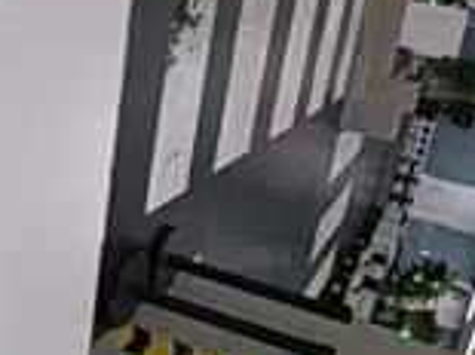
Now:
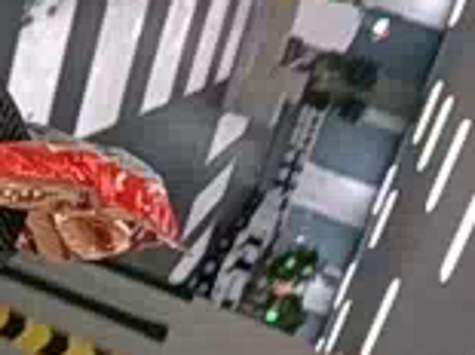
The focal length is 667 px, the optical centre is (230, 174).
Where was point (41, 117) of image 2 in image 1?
[184, 157]
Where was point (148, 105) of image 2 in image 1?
[275, 131]
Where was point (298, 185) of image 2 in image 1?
[415, 197]
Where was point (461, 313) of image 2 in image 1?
out of view
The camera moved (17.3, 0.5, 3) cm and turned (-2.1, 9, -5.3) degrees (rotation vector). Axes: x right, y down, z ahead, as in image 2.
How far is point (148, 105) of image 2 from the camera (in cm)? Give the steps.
Match in image 1: (275, 131)
Lens distortion: small
With the camera's turn undone = (275, 131) rotated by (2.1, -9, 5.3) degrees = (175, 106)
Parallax in x = 175 − 148 = 27 px
Pixels from centre = 175 − 230 = -55 px
Depth = (focal length × move right − pixels from centre × move ahead) ÷ parallax = (667 × 17.3 − (-55) × 3) ÷ 27 = (11539.1 − (-165)) ÷ 27 = 11704.1 ÷ 27 = 433.5 cm
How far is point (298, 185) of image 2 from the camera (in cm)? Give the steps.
Match in image 1: (415, 197)
Lens distortion: small
With the camera's turn undone = (415, 197) rotated by (2.1, -9, 5.3) degrees = (304, 184)
Parallax in x = 304 − 298 = 6 px, too small to triangulate
Estimated depth ≈ 1546.6 cm
